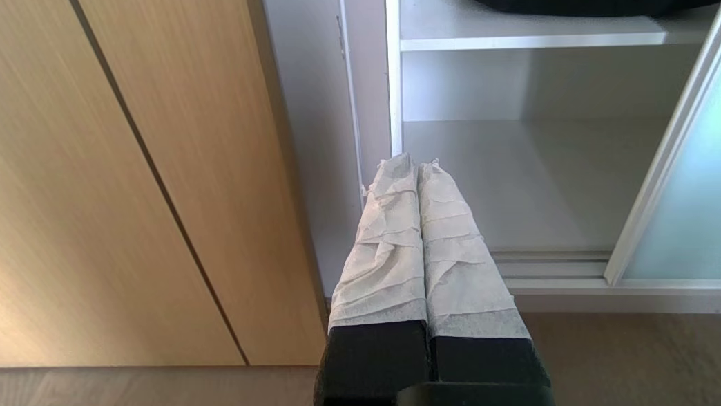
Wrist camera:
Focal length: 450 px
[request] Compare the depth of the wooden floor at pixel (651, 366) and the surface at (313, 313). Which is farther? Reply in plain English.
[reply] Out of the wooden floor at pixel (651, 366) and the surface at (313, 313), the one further from the camera is the wooden floor at pixel (651, 366).
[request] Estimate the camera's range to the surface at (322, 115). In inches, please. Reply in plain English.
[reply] The distance between the lens and the surface at (322, 115) is 22.1 in.
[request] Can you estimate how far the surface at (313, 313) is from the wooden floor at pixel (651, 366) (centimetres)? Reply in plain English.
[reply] The surface at (313, 313) lies at a distance from the wooden floor at pixel (651, 366) of about 62.0 cm.
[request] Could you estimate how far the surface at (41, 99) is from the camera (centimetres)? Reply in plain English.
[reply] In camera coordinates, the surface at (41, 99) has a depth of 39.4 cm.
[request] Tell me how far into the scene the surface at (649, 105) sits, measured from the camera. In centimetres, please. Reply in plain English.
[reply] The range from the camera to the surface at (649, 105) is 117.5 cm.
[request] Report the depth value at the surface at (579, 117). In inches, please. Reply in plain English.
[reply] Measured from the camera, the surface at (579, 117) is 47.9 in away.
